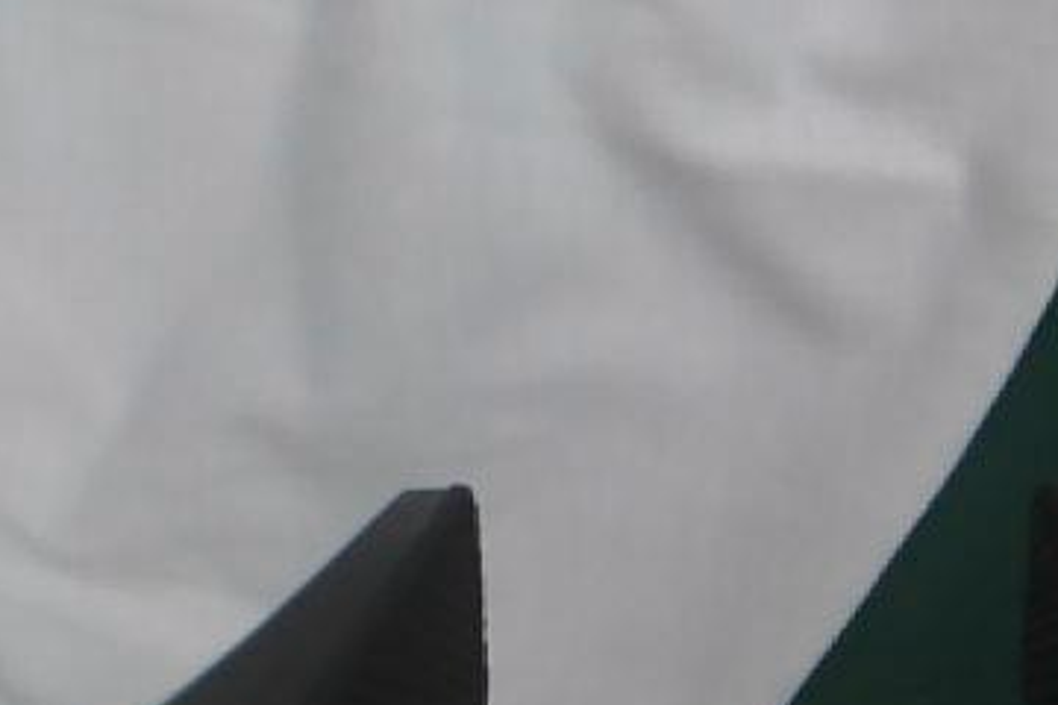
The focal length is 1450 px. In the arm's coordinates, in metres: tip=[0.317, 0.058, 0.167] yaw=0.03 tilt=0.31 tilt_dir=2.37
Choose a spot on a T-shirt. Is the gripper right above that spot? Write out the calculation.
T-shirt: pixel (380, 74)
Going straight down, the gripper lands at: (865, 355)
Error right in the image: about -0.073 m
Error up in the image: about 0.037 m
Image right, in the arm's axes = (cos(yaw), sin(yaw)) = (cos(0.03), sin(0.03)) = (1.000, 0.030)
Image up, in the arm's axes = (-sin(yaw), cos(yaw)) = (-0.030, 1.000)
Move = error right * image right + error up * image up = -0.073 * (1.000, 0.030) + 0.037 * (-0.030, 1.000) = (-0.074, 0.035) m
New position = tip + move = (0.317, 0.058) + (-0.074, 0.035) = (0.243, 0.093) m
Length of the move = sqrt((-0.074)^2 + 0.035^2) = 0.082 m
Lined up (within 0.02 m)? 0.082 >= 0.02, so no
